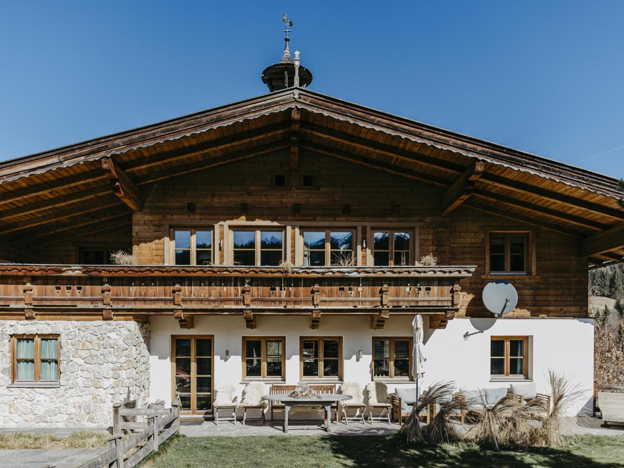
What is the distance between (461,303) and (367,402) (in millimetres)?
3802

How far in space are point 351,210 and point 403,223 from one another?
1.56 meters

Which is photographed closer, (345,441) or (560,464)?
(560,464)

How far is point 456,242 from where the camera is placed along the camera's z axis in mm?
12523

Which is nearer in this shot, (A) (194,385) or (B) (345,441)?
(B) (345,441)

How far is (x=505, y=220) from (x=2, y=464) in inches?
511

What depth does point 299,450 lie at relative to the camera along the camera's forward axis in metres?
8.80

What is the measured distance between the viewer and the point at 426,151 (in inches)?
442

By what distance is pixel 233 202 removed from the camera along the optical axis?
12.4 meters

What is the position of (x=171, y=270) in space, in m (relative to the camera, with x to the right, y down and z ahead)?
(-3.40, 0.90, 10.55)

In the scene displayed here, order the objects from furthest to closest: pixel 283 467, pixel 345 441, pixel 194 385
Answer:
pixel 194 385 > pixel 345 441 > pixel 283 467

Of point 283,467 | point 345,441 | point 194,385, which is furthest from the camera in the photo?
point 194,385

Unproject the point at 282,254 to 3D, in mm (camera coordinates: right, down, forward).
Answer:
(-833, 575, 12414)

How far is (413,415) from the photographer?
30.7 feet

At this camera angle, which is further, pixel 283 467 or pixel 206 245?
pixel 206 245

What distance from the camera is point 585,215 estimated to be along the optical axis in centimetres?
1135

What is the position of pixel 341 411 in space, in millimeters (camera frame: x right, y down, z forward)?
(770, 4624, 11352)

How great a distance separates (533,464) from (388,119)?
309 inches

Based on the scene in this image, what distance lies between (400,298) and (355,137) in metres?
4.38

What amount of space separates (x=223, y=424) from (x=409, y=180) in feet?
27.2

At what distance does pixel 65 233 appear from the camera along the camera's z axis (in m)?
13.8

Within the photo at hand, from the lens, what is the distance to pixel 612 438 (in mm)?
9680

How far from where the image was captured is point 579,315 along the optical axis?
12.3 m
